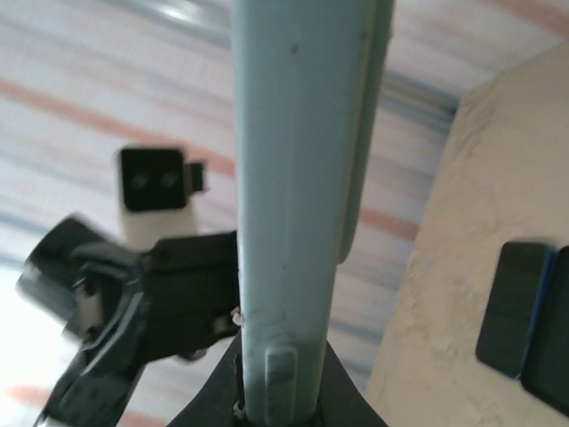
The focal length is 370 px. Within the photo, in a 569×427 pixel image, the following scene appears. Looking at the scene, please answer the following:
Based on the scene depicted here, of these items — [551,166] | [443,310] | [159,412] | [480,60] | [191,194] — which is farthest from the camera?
[159,412]

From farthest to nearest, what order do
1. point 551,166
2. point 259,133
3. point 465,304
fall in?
point 465,304 → point 551,166 → point 259,133

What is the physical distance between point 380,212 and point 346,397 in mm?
713

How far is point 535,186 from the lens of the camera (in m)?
0.449

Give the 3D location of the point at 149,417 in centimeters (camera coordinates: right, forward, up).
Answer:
(-26.1, 70.3, -39.2)

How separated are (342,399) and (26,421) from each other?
0.863 m

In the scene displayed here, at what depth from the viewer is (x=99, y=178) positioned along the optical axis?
0.689 metres

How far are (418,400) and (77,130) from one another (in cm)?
73.3

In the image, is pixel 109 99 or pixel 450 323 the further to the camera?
pixel 109 99

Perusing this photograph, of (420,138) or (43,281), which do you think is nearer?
(43,281)

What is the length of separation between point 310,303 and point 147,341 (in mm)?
189

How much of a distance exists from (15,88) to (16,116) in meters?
0.050

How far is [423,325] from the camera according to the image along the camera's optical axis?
22.72 inches

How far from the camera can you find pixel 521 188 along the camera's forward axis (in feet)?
1.545

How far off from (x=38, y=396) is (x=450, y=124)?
0.958 metres

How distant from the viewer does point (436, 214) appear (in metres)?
0.649

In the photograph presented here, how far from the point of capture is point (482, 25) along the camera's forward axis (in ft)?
1.662

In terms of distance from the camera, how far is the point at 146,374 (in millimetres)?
698

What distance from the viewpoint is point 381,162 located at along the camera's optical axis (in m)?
0.749

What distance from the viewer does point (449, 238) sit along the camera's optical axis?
0.587 metres

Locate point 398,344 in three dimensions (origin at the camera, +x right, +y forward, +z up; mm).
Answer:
(192, 628, -222)

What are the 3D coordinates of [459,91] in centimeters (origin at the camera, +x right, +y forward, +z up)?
(32.6, 69.3, 22.7)

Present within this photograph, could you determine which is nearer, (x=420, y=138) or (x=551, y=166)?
(x=551, y=166)
